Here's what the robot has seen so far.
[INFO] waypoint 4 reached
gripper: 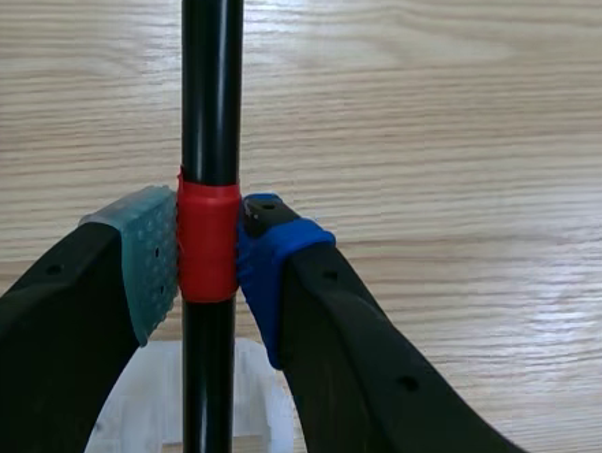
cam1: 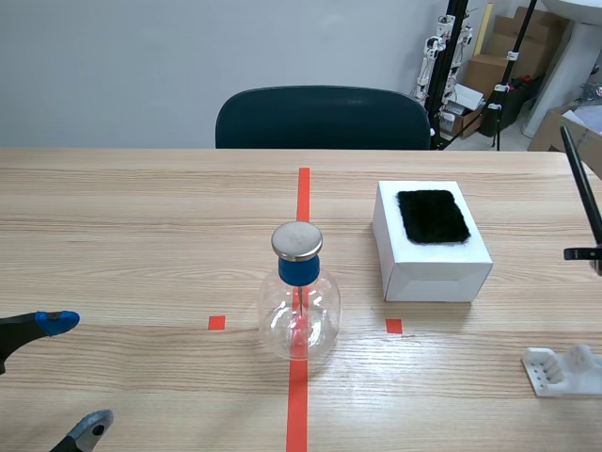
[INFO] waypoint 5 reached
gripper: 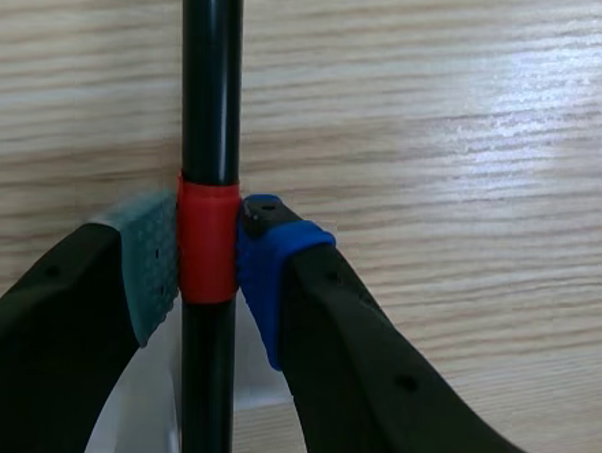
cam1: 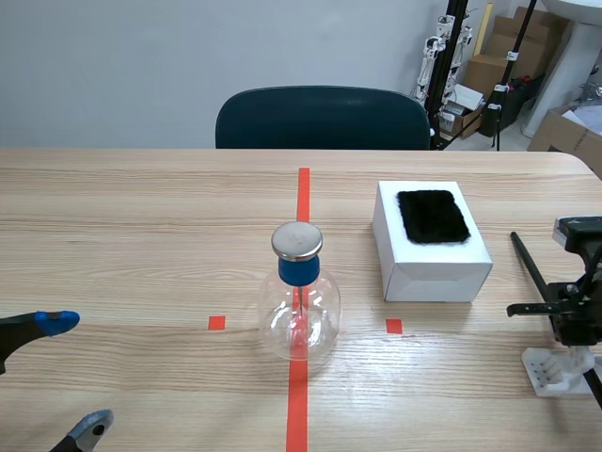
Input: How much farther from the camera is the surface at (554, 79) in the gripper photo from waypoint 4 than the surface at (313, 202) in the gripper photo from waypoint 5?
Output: 11.0 centimeters
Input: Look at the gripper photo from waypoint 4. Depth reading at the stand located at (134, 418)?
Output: 20.2 centimeters
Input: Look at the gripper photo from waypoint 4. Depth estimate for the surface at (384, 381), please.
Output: 6.5 centimeters
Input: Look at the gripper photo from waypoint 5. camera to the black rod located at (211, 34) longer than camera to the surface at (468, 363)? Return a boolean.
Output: false
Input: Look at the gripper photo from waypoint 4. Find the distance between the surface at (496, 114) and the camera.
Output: 25.4 centimeters
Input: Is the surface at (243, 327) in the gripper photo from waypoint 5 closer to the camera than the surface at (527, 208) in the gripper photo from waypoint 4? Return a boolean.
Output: true
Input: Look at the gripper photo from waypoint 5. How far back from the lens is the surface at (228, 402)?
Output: 12.4 centimeters
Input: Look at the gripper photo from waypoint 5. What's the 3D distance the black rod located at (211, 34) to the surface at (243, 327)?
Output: 8.1 centimeters
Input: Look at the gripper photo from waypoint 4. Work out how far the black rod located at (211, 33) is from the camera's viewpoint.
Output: 9.6 centimeters
